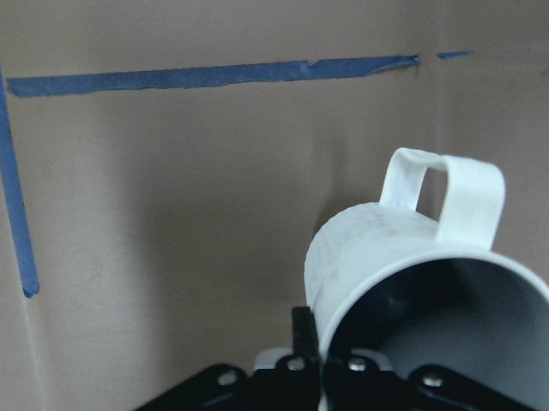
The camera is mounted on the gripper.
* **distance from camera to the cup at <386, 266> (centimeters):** 13
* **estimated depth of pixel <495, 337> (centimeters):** 16
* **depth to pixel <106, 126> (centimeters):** 21
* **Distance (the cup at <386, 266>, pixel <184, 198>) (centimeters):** 13
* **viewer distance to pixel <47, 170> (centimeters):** 22
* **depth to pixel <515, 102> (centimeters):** 21
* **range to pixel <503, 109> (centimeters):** 21
